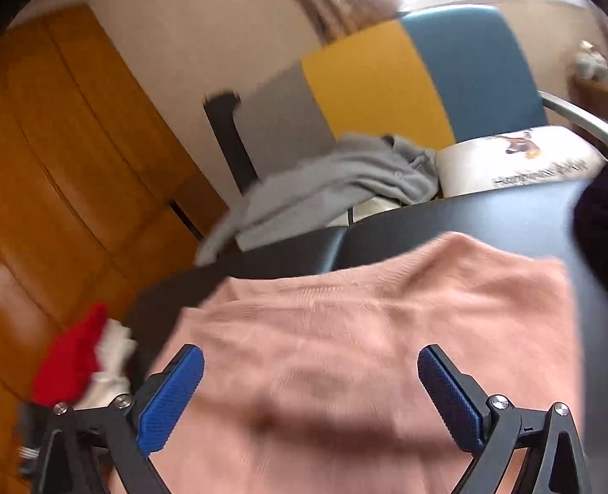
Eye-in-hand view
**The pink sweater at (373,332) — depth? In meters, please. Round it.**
0.21 m

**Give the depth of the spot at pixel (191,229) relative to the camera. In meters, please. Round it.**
1.37 m

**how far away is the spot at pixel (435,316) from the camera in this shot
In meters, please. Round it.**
0.19 m

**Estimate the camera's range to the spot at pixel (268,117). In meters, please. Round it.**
0.91 m

